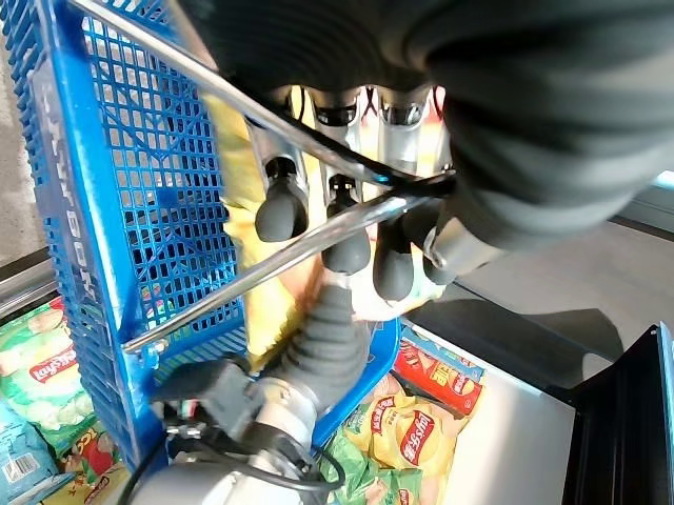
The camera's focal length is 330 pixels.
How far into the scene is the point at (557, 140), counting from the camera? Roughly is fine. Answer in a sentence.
The depth is 50 millimeters.
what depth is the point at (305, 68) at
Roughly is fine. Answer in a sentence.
That's 73 millimeters.
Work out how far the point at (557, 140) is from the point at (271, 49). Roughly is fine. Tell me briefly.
Straight line: 57 millimeters.
